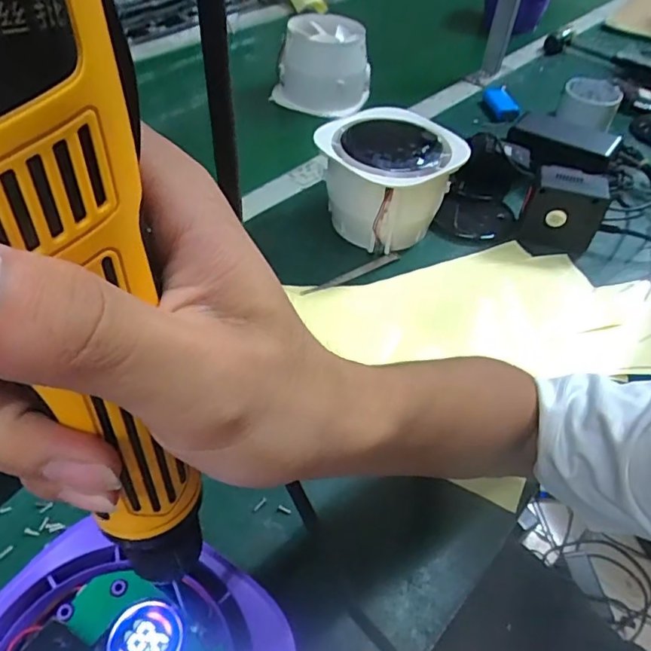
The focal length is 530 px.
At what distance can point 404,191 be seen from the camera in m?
0.502

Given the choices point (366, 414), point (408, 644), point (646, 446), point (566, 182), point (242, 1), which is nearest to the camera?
point (366, 414)

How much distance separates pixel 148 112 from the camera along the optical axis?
1.063 meters

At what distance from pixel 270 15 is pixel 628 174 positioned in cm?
72.3

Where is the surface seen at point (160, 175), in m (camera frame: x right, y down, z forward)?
(-0.037, -0.033, 0.117)

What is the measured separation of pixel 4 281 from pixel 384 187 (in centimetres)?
44.1

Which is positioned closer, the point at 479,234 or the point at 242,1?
the point at 479,234

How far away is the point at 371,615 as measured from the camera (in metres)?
0.337

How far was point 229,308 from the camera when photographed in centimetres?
12.6

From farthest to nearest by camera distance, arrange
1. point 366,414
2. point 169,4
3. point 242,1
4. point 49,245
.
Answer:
point 242,1
point 169,4
point 366,414
point 49,245

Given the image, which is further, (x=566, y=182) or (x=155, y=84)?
(x=155, y=84)

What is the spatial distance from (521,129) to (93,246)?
0.681m

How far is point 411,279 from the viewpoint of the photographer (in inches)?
21.84

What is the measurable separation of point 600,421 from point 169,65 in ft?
3.123

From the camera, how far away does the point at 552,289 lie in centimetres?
56.5

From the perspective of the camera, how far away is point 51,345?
0.277ft

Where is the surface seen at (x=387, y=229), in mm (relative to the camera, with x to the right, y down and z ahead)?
(64, -99, 546)

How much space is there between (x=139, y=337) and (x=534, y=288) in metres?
0.539

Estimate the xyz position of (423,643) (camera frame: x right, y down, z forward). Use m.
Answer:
(0.061, 0.196, 0.326)

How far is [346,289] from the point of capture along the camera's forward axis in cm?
53.3

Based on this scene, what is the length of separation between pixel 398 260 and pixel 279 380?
0.460 m

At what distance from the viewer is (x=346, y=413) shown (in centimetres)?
15.9

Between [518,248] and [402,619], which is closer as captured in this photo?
[402,619]
